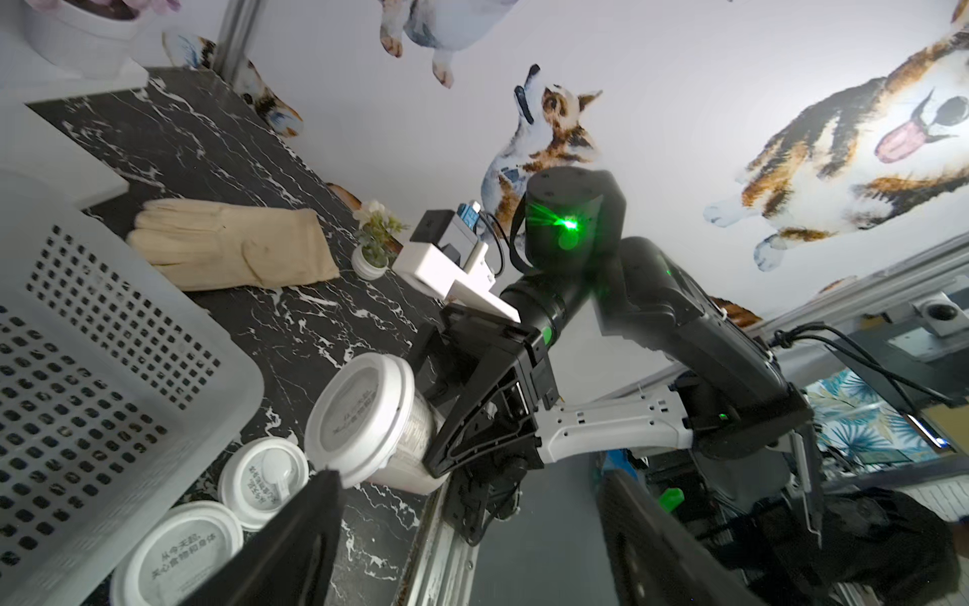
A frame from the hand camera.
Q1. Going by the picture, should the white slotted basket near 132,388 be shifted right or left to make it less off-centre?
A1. right

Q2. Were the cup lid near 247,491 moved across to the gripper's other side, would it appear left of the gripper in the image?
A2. no

